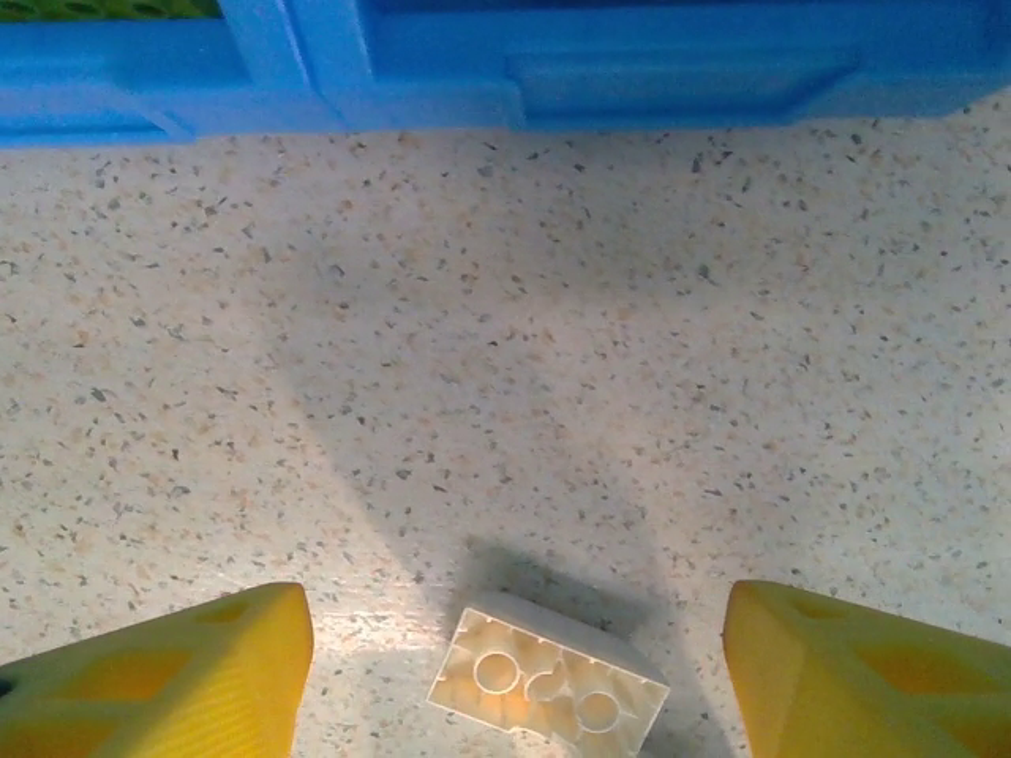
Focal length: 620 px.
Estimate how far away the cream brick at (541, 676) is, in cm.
17.9
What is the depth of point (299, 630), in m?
0.090
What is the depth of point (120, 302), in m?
0.187
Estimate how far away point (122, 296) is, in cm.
18.6
